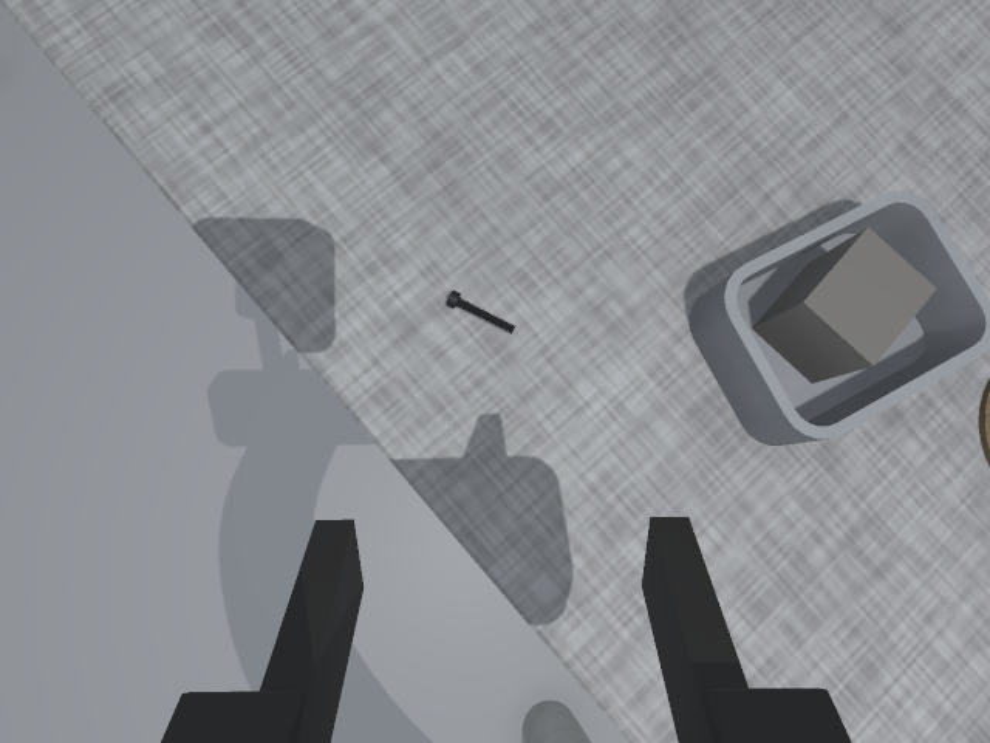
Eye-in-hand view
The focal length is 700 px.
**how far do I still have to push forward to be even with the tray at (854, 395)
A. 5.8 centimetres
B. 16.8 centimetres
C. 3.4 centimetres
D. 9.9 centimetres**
B

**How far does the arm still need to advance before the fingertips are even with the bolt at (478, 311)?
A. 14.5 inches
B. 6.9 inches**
B

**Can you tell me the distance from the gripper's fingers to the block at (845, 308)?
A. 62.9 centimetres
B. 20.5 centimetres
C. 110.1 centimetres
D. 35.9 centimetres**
B

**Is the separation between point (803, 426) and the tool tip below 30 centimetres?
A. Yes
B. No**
A

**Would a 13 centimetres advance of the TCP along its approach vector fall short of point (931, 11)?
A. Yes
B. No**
A

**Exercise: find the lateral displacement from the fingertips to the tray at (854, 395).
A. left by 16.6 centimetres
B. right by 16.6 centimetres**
B

